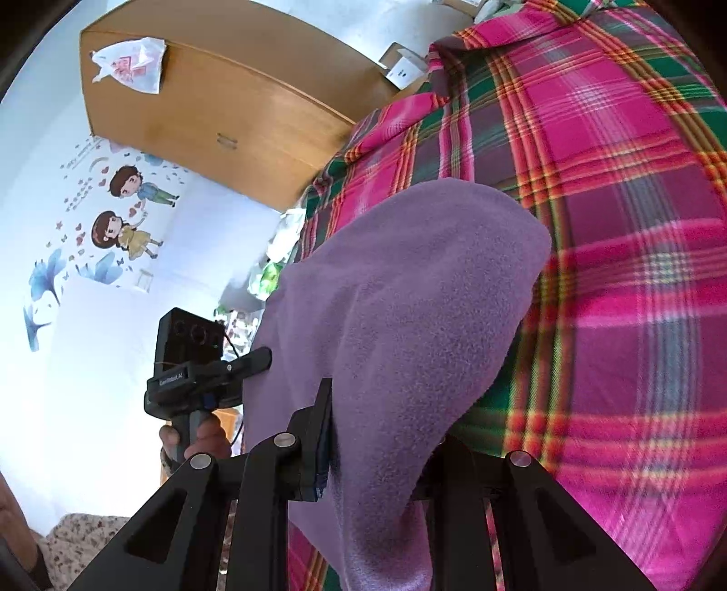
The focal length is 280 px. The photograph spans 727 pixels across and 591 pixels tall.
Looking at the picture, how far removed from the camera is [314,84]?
738mm

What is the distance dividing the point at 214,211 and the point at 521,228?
154.5 cm

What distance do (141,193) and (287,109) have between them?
93.8cm

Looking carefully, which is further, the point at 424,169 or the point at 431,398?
the point at 424,169

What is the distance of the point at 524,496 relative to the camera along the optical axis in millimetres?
54

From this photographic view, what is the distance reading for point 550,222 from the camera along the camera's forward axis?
4.79 inches

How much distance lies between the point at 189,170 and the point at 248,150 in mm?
498

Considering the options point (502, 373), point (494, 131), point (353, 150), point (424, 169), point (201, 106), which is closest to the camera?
point (502, 373)

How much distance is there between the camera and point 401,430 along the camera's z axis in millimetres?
75

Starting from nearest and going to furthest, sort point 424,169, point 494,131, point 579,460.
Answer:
point 579,460
point 494,131
point 424,169

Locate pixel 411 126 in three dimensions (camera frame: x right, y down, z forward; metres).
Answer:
(0.063, -0.236, 0.295)

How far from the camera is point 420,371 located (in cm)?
8.1

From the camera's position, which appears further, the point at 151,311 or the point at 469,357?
the point at 151,311

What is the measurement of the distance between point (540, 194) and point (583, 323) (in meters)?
0.083

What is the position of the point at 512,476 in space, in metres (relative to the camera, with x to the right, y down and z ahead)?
(0.043, 0.047, 0.062)

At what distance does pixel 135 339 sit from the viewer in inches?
39.74

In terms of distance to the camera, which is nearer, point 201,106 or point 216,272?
point 201,106

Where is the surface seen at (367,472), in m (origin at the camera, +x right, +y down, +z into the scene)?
(0.002, 0.048, 0.075)

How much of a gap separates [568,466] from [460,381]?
70 mm

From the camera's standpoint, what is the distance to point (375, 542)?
7.0cm

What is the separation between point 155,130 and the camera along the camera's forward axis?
0.840m

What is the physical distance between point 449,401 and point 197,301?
56.24 inches

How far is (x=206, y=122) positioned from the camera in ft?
2.718
